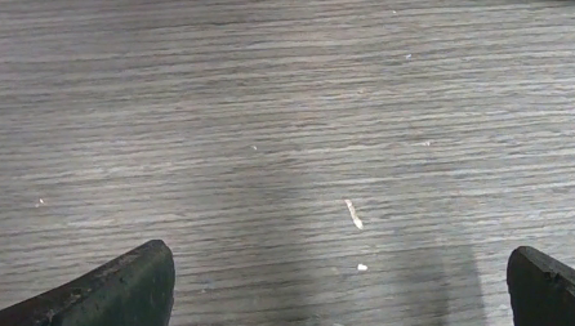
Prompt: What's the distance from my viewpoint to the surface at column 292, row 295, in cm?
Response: About 17.3 cm from the camera.

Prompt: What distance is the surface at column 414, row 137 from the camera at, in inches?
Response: Depth: 7.5 in.

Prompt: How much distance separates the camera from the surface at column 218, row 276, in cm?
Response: It's 17.6 cm away.

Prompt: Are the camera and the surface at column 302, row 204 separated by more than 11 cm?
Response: yes

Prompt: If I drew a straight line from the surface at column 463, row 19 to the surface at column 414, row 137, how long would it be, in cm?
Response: I get 5.3 cm.

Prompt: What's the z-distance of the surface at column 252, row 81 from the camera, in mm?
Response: 201 mm or so.

